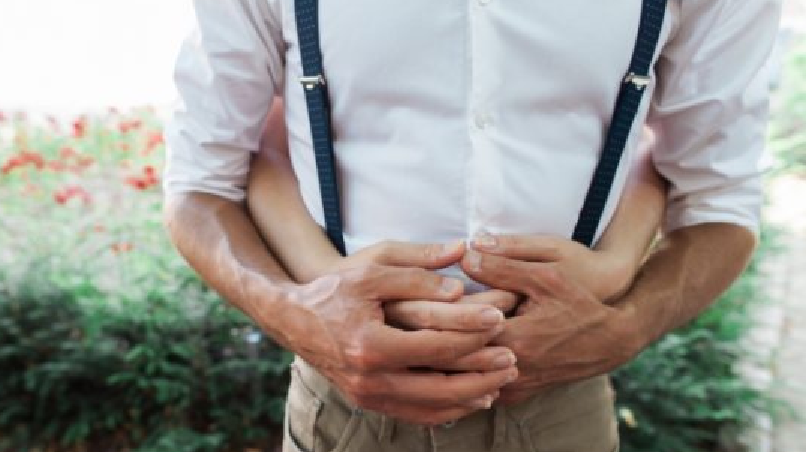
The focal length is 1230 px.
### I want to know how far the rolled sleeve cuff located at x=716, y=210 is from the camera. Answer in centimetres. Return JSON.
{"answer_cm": 127}

